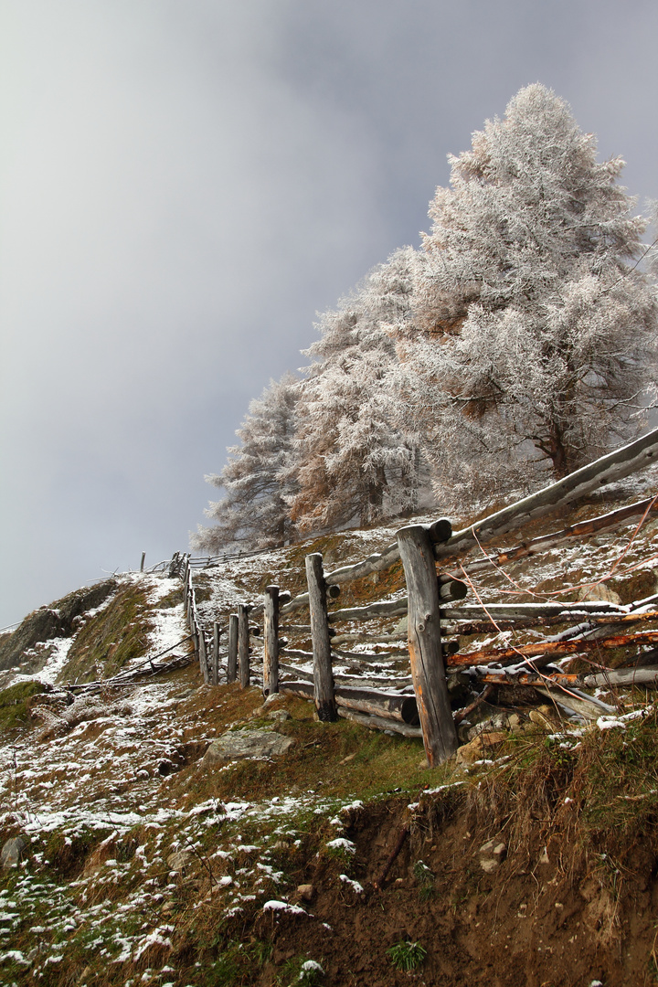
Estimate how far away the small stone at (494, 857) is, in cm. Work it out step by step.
Edges: (503, 843), (481, 868)
True size ≈ 17.4 cm
Apparent size = √((503 − 481)² + (868 − 843)²) = 33 px
Focal length ≈ 460 px
Distance from the camera = focal length × true size / apparent size = 460 × 17.4 / 33 = 242.5 cm
